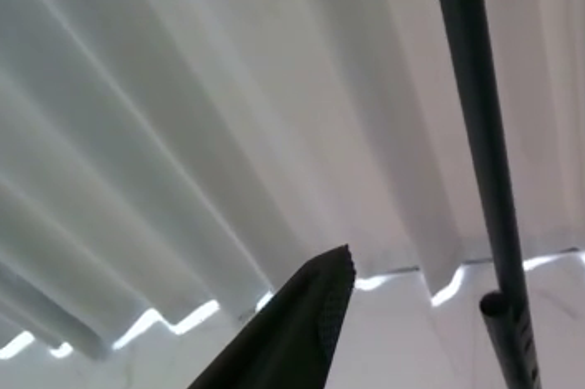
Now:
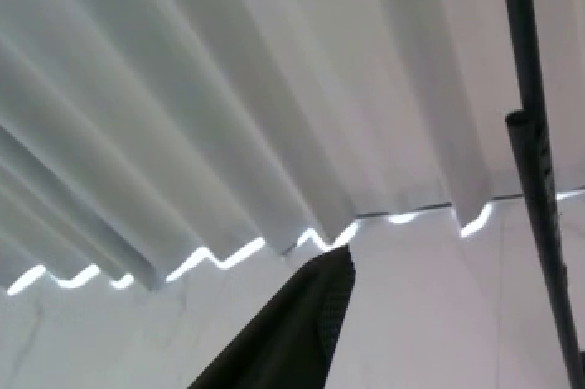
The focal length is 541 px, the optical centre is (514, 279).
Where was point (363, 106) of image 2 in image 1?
[325, 173]
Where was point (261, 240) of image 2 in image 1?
[214, 303]
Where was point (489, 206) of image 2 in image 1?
[461, 271]
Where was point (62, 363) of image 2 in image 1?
out of view
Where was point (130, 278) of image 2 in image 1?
[68, 348]
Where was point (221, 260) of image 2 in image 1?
[173, 324]
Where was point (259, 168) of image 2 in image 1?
[211, 234]
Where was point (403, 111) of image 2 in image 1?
[368, 178]
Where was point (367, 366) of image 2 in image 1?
out of view
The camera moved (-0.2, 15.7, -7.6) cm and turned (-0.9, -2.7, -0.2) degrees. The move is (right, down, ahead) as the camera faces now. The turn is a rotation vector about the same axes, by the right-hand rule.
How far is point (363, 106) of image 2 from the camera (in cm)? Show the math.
In image 1: (325, 173)
Lens distortion: small
With the camera's turn undone = (325, 173) rotated by (0.9, 2.7, 0.2) degrees = (353, 165)
Disparity in y = 165 − 106 = 59 px
Pixels from centre = 165 − 279 = -114 px
Depth = (focal length × move down − pixels from centre × move ahead) / disparity = (541 × 15.7 − (-114) × (-7.6)) / 59 = (8493.7 − 866.4) / 59 = 7627.3 / 59 = 129.3 cm
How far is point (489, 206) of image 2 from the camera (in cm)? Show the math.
In image 1: (461, 271)
Lens distortion: small
With the camera's turn undone = (461, 271) rotated by (0.9, 2.7, 0.2) degrees = (487, 262)
Disparity in y = 262 − 206 = 56 px
Pixels from centre = 262 − 279 = -17 px
Depth = (focal length × move down − pixels from centre × move ahead) / disparity = (541 × 15.7 − (-17) × (-7.6)) / 56 = (8493.7 − 129.2) / 56 = 8364.5 / 56 = 149.4 cm
